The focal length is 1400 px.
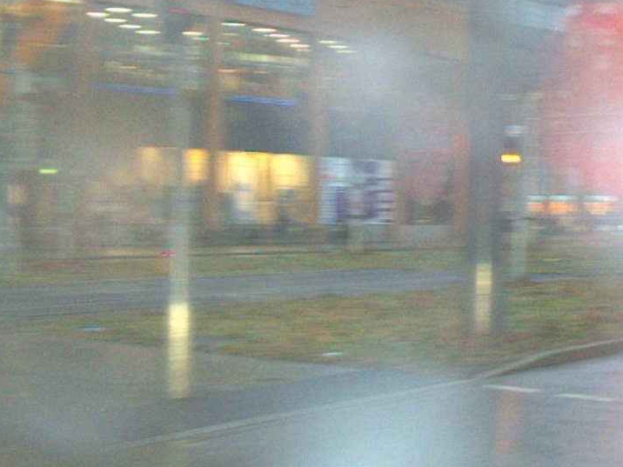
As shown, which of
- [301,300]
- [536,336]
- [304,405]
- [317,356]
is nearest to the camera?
[304,405]

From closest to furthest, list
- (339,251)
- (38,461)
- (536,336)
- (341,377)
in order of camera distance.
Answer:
(38,461) < (341,377) < (536,336) < (339,251)

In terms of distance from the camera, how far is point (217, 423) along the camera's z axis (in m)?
9.75

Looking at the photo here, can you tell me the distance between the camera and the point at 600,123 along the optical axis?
79444 millimetres

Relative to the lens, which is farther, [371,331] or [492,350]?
[371,331]

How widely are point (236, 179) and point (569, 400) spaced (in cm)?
5855

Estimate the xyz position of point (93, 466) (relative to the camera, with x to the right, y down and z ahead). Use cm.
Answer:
(-128, 130, 829)

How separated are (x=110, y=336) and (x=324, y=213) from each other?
58.4 m

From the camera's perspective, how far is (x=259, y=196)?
2777 inches

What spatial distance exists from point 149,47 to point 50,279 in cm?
1909

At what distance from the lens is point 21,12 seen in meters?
13.8

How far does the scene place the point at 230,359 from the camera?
13.4 m

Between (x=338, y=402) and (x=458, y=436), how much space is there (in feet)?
5.31

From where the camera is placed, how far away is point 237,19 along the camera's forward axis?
68666 mm

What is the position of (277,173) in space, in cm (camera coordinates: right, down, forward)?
(-174, -289, 7130)

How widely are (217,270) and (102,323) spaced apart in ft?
50.2

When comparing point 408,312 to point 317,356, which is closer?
point 317,356

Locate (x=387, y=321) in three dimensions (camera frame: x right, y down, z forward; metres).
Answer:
(0.96, 1.06, 17.81)

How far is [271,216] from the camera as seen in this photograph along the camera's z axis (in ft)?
233

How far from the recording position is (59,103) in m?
33.5

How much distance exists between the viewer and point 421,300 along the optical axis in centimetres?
2216

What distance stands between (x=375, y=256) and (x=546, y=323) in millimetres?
24403
